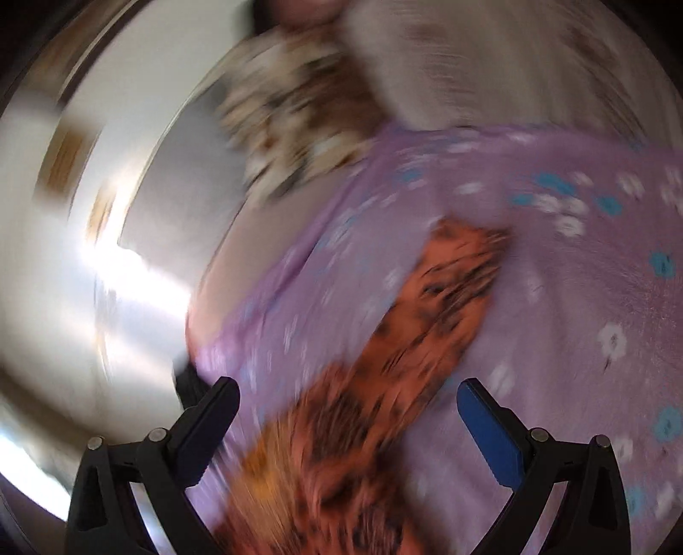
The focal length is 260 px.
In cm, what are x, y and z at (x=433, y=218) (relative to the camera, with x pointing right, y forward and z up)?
(11.5, 31.9, 10.7)

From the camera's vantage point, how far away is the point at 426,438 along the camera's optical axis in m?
0.207

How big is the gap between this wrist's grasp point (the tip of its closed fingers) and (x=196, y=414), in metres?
0.076

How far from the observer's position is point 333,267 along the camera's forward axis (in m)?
0.500

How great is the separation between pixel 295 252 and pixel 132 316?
76.4 centimetres

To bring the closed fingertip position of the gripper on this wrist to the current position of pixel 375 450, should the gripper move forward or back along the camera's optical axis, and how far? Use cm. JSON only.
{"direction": "forward", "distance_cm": 8.8}

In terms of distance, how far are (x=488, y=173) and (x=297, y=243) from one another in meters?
0.423

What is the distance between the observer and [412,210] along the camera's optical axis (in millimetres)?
365

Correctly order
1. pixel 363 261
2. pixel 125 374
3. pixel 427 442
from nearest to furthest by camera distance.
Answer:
pixel 427 442 < pixel 363 261 < pixel 125 374

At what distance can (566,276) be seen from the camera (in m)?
0.158

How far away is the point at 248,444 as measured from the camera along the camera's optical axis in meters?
0.483

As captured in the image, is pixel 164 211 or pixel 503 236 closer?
pixel 503 236

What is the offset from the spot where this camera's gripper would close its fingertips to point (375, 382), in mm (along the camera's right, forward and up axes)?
(30, 136, -50)

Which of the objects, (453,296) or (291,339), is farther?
(291,339)

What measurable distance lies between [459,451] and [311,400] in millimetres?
219

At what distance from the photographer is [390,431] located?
0.222 metres

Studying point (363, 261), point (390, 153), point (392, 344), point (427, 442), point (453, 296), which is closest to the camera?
point (427, 442)

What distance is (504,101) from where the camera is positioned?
0.241 meters

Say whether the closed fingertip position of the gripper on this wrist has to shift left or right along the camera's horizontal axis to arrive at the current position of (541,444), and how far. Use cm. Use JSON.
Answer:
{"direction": "right", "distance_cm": 6.0}

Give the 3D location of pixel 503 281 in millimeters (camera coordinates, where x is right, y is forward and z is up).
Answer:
(143, 209, 18)

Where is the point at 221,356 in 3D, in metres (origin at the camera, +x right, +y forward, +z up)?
(-0.341, 0.648, -0.152)

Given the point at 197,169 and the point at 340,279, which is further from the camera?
the point at 197,169

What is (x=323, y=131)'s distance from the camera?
0.527 m

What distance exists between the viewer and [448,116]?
0.353m

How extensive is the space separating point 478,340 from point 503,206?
0.488ft

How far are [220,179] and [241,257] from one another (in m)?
0.253

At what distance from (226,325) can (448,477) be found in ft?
2.005
